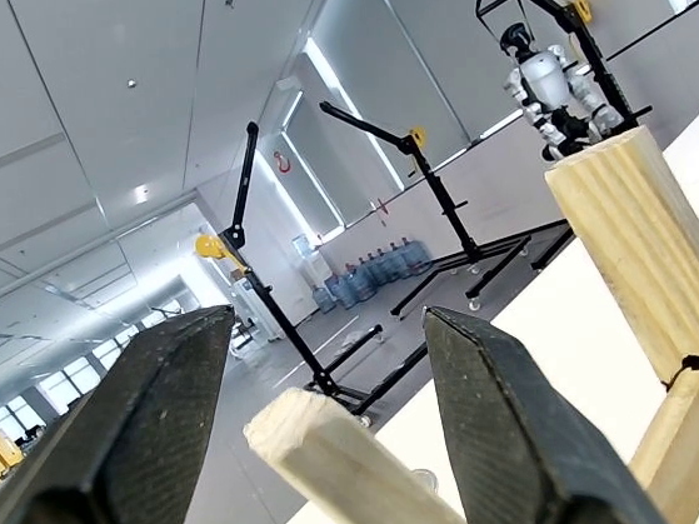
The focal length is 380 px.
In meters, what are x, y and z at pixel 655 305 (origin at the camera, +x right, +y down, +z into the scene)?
(0.145, 0.021, 0.184)

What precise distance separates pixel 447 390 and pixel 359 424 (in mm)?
26

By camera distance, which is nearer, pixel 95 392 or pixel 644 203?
pixel 95 392

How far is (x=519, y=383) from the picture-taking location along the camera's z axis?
6.2 cm

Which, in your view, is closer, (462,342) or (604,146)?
(462,342)

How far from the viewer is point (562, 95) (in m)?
1.76

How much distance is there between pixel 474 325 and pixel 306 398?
52 millimetres

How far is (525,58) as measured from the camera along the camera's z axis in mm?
1778

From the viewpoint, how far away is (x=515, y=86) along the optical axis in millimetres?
1834

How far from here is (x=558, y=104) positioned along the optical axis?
1776 millimetres

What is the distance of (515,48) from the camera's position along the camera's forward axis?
1797 mm

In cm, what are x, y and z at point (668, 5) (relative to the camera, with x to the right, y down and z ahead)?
(155.5, -124.9, 195.6)

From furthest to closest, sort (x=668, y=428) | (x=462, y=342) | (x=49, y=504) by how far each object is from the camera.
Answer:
(x=668, y=428) > (x=462, y=342) > (x=49, y=504)

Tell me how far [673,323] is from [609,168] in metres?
0.08

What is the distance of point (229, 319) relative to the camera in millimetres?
95

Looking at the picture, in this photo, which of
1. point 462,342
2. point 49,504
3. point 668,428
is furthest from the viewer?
point 668,428

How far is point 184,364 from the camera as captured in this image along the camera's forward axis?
0.229ft

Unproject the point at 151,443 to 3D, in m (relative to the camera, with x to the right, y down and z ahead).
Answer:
(-0.032, 0.029, 0.058)

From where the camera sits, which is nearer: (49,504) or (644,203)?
(49,504)

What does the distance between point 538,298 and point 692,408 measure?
459 millimetres

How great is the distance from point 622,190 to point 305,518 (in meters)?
0.45

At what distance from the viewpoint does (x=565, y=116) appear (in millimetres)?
1798
